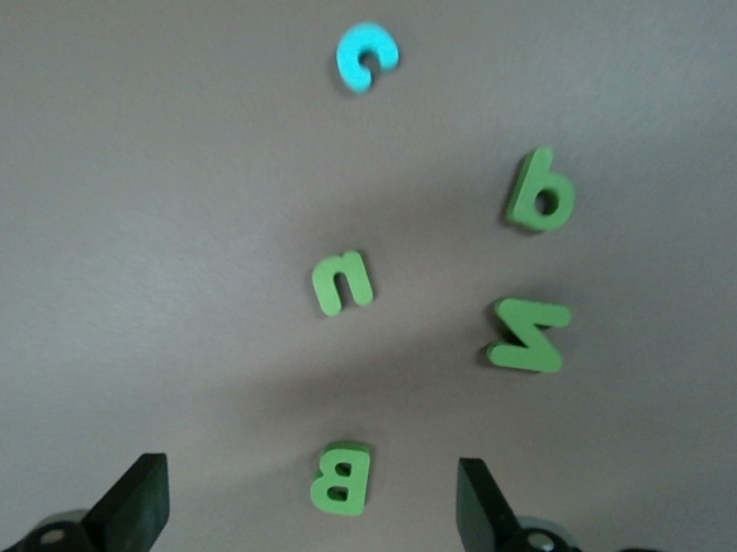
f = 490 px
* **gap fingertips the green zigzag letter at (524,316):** 11.4 centimetres
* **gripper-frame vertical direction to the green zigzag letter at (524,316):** up
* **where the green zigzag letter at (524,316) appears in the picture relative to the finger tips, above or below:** above
